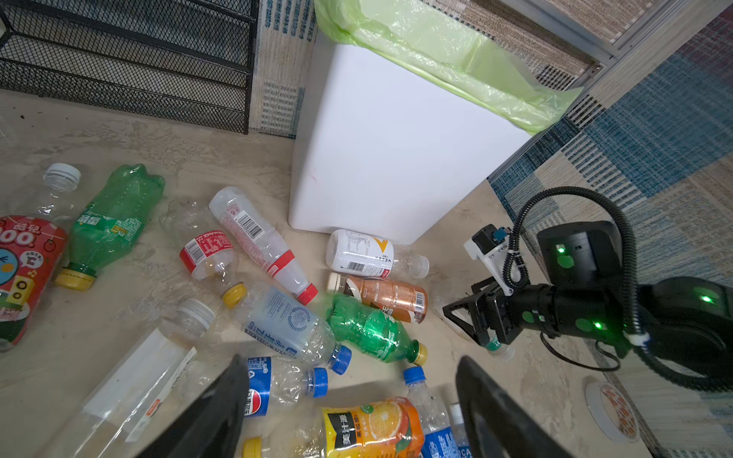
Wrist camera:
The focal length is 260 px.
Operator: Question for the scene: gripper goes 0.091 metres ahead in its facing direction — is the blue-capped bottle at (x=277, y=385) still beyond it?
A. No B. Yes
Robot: B
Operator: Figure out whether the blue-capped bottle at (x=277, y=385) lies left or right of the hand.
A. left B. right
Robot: A
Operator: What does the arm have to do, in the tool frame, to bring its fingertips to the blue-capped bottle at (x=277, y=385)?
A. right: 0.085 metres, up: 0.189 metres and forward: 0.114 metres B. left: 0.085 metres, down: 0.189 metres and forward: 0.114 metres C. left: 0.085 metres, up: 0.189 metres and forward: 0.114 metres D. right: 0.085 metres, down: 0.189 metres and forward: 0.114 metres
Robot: B
